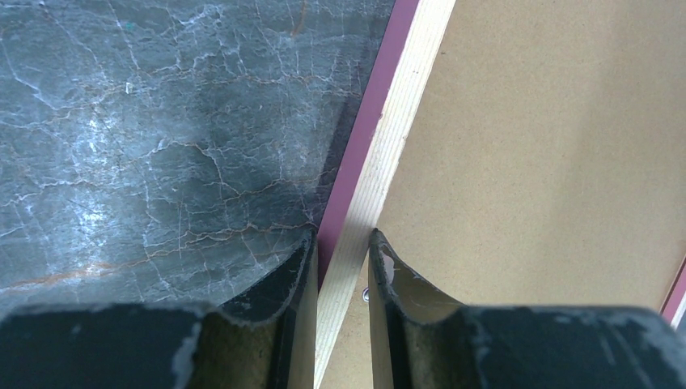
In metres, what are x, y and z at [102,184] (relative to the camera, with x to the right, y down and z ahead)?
(-0.083, -0.004, 0.117)

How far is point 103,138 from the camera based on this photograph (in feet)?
0.373

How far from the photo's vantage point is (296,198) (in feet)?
0.479

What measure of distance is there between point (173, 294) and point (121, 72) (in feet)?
0.267

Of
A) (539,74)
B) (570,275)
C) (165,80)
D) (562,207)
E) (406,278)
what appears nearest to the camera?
(406,278)

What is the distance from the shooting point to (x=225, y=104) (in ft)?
0.414

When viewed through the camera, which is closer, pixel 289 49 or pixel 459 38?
pixel 289 49

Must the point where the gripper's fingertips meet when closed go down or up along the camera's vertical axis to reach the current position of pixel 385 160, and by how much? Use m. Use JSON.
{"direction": "up", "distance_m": 0.032}

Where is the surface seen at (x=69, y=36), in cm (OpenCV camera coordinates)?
(-8.4, -4.8, 10.4)

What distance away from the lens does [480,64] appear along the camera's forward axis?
0.531 ft

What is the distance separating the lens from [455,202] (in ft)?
0.581

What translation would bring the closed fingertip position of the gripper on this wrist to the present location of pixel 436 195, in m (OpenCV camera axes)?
(0.045, -0.019, 0.022)

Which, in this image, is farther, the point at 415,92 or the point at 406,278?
the point at 415,92

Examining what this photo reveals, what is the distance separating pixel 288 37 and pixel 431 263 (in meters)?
0.126

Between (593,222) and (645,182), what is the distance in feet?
0.190

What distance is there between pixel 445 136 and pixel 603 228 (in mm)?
161

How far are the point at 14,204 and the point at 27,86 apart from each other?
0.037m

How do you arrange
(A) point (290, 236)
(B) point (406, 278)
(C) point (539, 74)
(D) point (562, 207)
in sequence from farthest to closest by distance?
(D) point (562, 207) → (C) point (539, 74) → (A) point (290, 236) → (B) point (406, 278)

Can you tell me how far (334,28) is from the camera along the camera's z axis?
0.136m

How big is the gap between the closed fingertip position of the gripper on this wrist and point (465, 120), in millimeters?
81

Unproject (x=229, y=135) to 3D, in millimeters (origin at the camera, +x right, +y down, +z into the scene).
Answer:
(-44, -22, 129)

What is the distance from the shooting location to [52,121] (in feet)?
0.352

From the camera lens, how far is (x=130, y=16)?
0.109 metres

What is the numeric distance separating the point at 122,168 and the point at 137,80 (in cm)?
3.0

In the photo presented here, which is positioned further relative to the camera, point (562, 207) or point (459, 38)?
point (562, 207)

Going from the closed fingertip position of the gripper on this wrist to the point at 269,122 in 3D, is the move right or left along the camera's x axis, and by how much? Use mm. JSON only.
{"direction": "left", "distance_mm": 28}

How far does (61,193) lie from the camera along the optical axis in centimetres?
11.3
